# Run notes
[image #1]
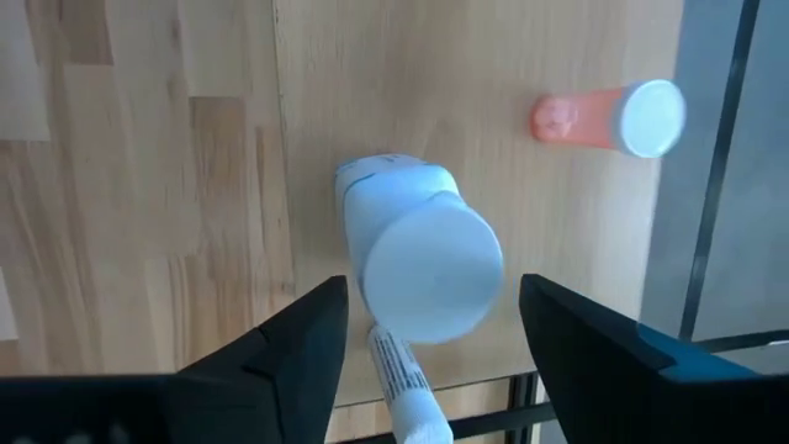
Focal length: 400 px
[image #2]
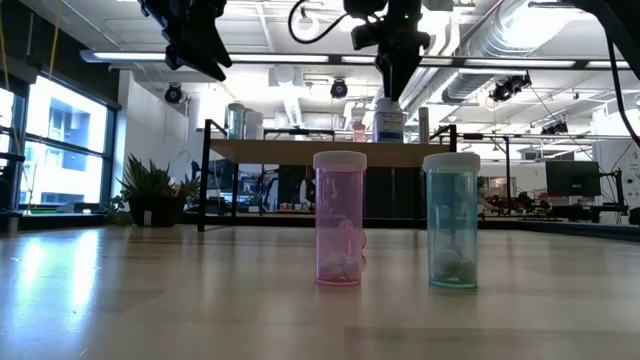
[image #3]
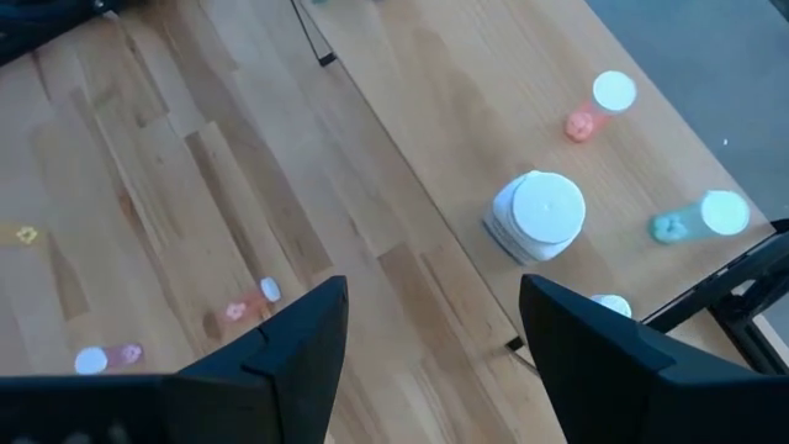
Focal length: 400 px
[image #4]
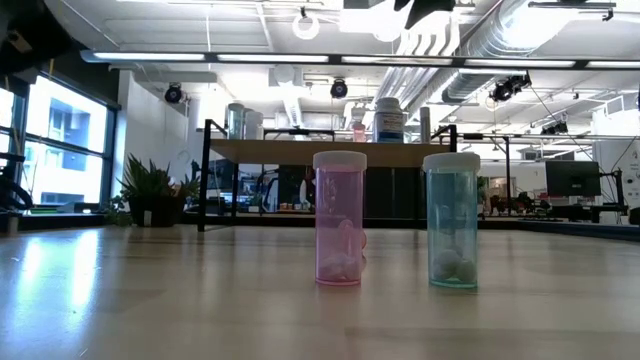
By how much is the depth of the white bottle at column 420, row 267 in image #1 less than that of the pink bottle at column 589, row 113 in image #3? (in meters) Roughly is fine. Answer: 0.17 m
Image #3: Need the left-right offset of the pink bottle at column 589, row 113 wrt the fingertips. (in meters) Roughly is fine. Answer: 0.12 m right
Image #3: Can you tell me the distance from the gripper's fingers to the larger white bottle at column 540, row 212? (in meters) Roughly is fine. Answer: 0.12 m
